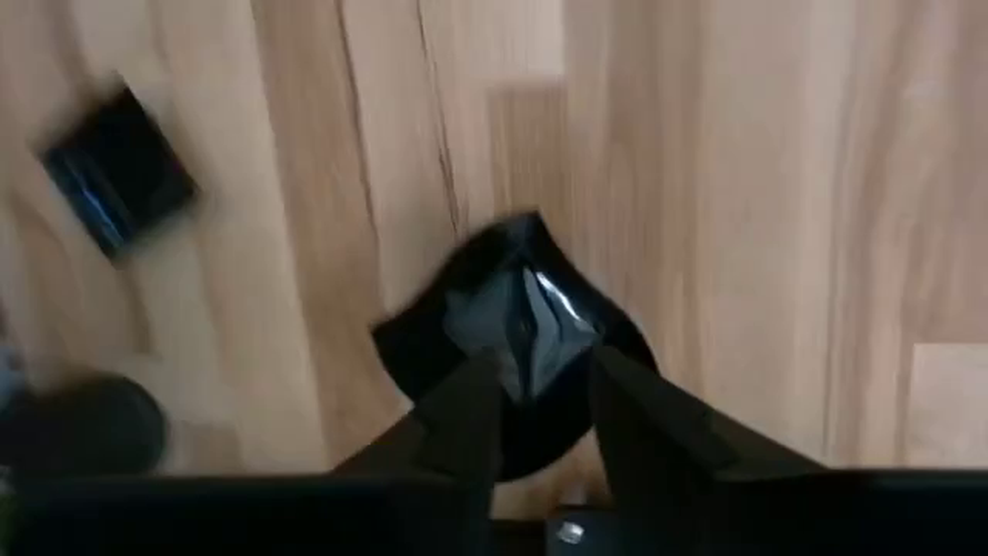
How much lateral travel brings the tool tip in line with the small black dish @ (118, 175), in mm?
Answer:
left by 185 mm
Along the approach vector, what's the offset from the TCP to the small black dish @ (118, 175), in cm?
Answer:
12.9 cm
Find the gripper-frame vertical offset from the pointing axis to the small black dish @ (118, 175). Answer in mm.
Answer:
up by 21 mm
